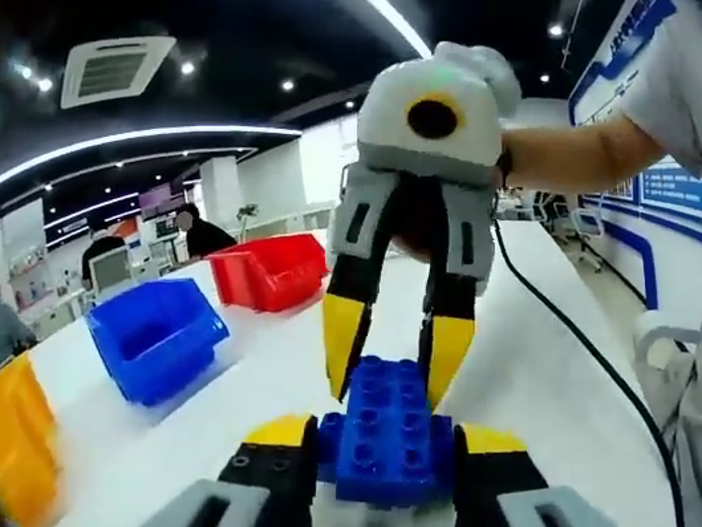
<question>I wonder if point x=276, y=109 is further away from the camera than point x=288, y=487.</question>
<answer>Yes</answer>
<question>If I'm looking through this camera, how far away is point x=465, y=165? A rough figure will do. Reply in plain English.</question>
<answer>About 0.13 m from the camera.</answer>
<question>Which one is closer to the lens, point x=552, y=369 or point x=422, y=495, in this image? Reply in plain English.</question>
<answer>Point x=422, y=495 is nearer.</answer>
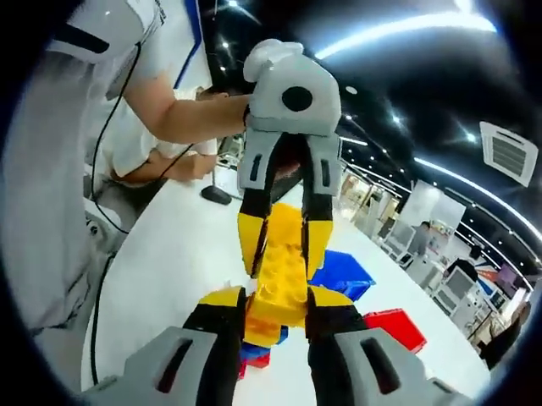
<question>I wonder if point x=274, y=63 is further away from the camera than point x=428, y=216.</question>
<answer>No</answer>
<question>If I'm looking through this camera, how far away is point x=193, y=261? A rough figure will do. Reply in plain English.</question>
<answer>About 0.28 m from the camera.</answer>
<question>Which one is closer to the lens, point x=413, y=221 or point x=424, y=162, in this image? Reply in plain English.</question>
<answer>Point x=424, y=162 is nearer.</answer>
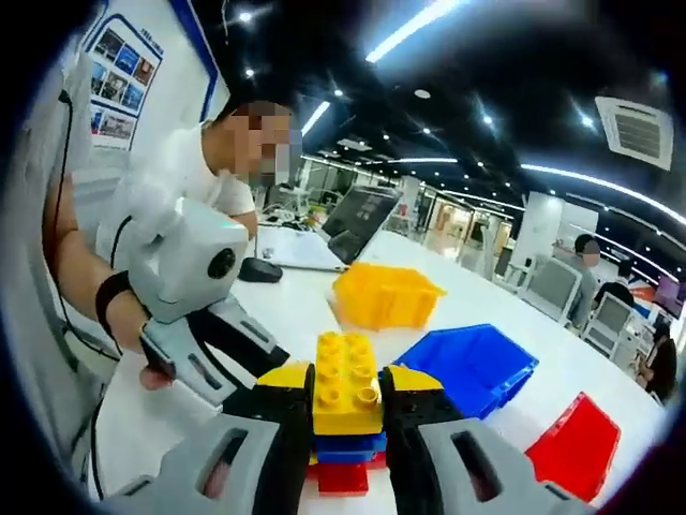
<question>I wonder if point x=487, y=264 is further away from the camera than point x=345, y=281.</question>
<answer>Yes</answer>
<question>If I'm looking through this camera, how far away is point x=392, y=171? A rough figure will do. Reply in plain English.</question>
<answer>About 5.08 m from the camera.</answer>
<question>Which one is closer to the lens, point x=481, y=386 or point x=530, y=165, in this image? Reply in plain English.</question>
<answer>Point x=481, y=386 is nearer.</answer>
